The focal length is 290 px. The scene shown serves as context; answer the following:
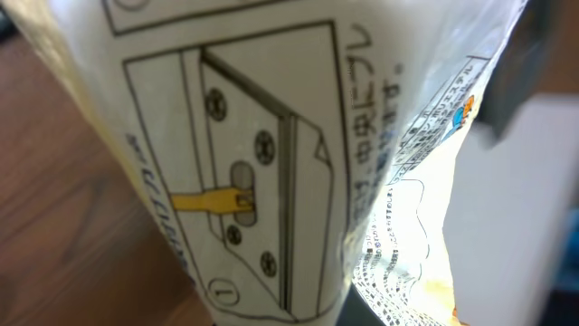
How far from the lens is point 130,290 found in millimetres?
416

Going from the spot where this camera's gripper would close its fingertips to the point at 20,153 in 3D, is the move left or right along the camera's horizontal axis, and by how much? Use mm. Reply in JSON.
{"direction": "left", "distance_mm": 283}

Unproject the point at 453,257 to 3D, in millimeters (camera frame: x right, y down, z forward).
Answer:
(385, 221, 672)

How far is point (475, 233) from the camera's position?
0.689m

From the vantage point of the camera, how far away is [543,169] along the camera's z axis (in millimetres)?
737

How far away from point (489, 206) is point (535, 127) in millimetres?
301

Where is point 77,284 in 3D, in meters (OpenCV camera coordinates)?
(-0.266, 0.156, 0.368)

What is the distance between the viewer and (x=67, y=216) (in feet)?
1.138

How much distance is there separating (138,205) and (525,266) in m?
0.761

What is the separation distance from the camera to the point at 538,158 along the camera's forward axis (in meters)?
0.757

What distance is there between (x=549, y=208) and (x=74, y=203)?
3.056 ft

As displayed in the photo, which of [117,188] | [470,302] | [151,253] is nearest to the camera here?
[117,188]

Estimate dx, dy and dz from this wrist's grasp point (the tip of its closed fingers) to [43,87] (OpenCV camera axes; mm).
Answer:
(-260, -114, 216)

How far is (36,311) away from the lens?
345mm

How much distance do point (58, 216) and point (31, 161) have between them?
0.070 m

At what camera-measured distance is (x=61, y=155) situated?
0.332 meters

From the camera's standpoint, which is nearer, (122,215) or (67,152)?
(67,152)

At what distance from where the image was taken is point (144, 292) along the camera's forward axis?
16.96 inches

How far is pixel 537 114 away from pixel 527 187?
0.263 meters

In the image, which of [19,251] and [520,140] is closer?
[19,251]

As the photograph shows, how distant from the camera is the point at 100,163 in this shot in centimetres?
36.0

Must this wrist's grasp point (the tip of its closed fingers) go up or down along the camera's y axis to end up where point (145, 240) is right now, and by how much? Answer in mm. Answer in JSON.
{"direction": "down", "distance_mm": 77}

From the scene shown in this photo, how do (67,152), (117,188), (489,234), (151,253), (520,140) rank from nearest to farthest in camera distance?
(67,152)
(117,188)
(151,253)
(489,234)
(520,140)

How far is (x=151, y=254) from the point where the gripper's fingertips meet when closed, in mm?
399

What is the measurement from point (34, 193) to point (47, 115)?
0.088m

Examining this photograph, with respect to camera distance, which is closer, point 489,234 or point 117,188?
point 117,188

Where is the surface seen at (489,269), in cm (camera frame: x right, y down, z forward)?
(44.0, 23.3, 62.9)
